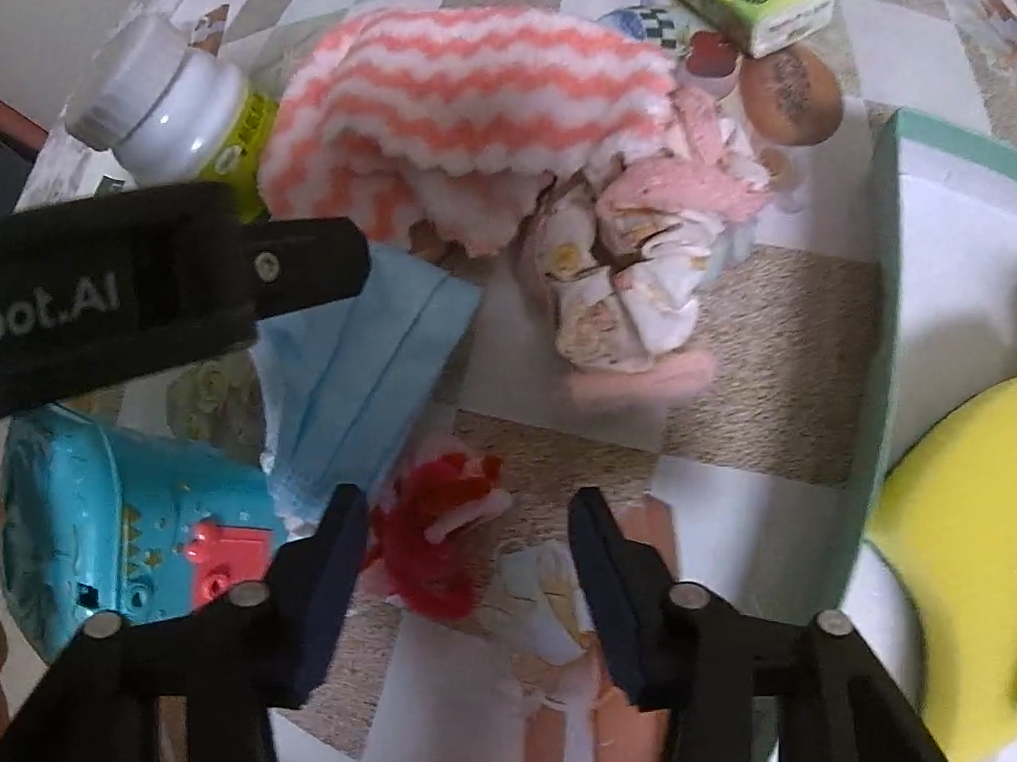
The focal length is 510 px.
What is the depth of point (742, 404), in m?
0.125
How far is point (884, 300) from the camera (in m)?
0.095
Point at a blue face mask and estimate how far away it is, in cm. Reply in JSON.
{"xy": [349, 374], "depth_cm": 13.3}
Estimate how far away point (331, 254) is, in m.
0.102
